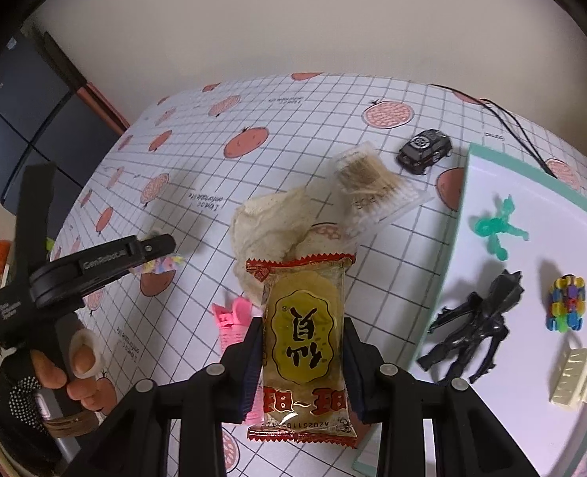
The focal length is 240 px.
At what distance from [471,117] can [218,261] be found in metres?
0.339

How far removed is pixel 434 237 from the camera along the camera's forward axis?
169 millimetres

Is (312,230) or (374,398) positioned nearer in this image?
(374,398)

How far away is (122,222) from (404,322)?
0.414m

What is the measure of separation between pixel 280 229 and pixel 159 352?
0.570ft

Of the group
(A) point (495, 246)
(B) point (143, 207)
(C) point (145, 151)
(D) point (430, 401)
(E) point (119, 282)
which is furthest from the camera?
(C) point (145, 151)

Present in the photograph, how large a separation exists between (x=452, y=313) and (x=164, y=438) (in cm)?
16.6

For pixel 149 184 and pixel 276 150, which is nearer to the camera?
pixel 276 150

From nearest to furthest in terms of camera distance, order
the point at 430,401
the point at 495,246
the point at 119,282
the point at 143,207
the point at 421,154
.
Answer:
the point at 430,401, the point at 495,246, the point at 421,154, the point at 119,282, the point at 143,207

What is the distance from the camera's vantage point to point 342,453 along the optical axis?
0.115 m

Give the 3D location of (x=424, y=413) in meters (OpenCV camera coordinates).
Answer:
(0.045, 0.058, 0.057)

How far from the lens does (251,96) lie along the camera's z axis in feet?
1.229

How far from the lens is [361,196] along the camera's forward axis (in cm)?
17.8

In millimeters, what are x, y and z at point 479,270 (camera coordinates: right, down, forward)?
(139, 21, 142)

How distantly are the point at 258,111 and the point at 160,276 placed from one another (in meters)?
0.272

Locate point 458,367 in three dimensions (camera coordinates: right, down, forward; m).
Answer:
(0.104, 0.078, 0.110)

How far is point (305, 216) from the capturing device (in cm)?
18.5

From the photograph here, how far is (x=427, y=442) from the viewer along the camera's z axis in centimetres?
10.0

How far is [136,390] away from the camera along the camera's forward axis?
0.057m

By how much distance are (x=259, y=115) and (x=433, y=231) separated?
28.6 cm

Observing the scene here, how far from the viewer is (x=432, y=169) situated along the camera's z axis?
0.649 ft

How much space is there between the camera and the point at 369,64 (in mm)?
295

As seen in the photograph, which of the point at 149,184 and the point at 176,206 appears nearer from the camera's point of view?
the point at 176,206
